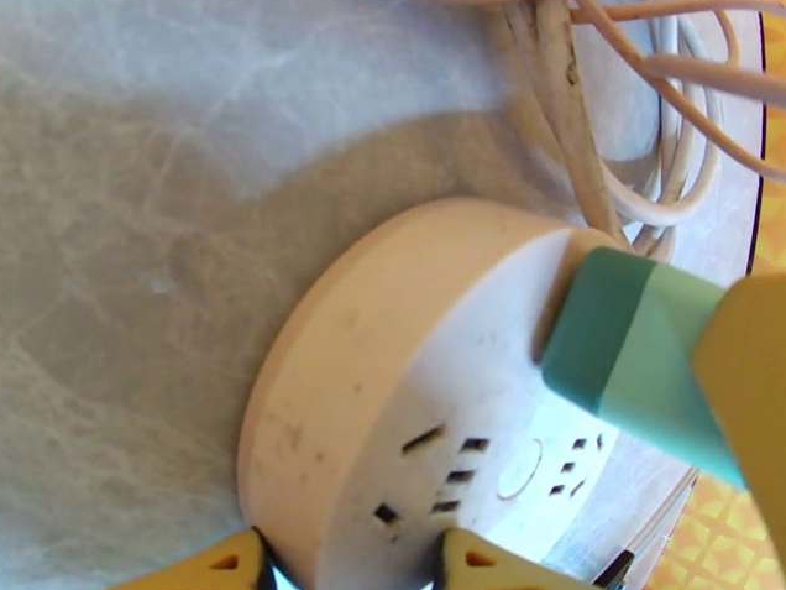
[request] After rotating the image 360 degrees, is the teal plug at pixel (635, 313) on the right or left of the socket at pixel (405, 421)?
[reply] Right.
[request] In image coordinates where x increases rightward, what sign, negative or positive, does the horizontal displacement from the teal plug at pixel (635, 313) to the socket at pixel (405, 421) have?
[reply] Negative.
